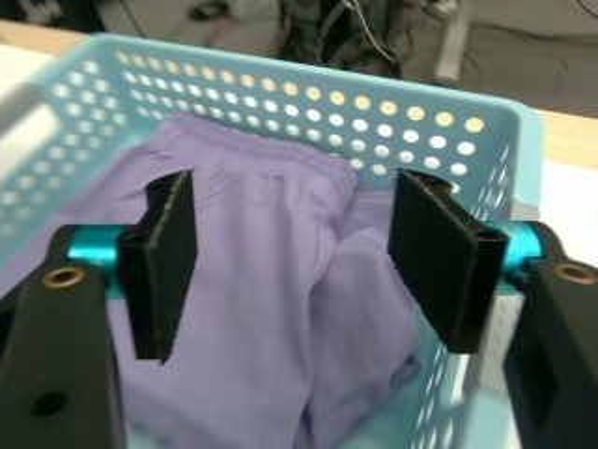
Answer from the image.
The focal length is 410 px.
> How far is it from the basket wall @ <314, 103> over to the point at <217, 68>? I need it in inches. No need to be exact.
about 3 in
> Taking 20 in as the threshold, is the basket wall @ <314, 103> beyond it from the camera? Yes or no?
no
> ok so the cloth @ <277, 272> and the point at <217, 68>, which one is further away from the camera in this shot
the point at <217, 68>
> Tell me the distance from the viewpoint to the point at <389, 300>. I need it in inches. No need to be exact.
about 8 in
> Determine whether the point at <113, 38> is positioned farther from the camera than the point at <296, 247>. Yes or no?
yes
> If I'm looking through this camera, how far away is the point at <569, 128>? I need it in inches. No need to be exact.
about 13 in
